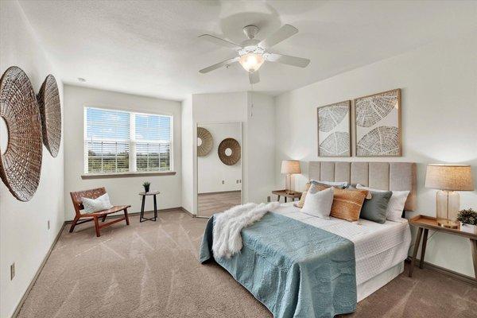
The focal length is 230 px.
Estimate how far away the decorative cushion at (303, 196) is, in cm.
329.7
